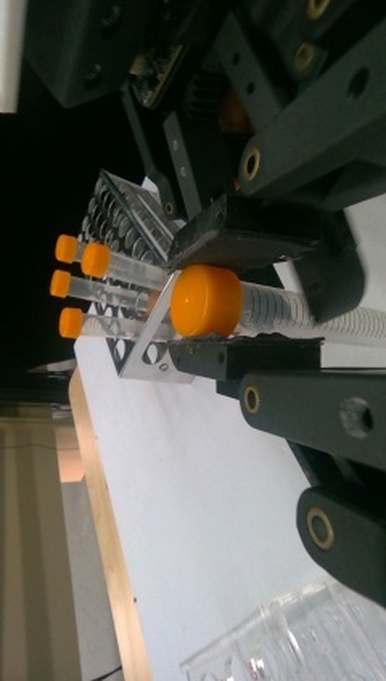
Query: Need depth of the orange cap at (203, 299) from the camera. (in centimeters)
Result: approx. 8.9 cm
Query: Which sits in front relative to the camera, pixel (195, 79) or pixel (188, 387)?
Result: pixel (195, 79)
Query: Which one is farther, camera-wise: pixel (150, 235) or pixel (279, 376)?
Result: pixel (150, 235)
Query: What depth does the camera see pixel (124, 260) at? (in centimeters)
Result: approx. 23.5 cm
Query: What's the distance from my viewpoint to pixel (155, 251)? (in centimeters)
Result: approx. 26.7 cm
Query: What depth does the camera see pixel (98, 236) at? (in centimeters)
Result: approx. 37.4 cm
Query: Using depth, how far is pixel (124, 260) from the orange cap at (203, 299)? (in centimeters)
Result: approx. 16.0 cm
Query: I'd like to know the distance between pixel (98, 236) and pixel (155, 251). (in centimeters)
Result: approx. 13.5 cm
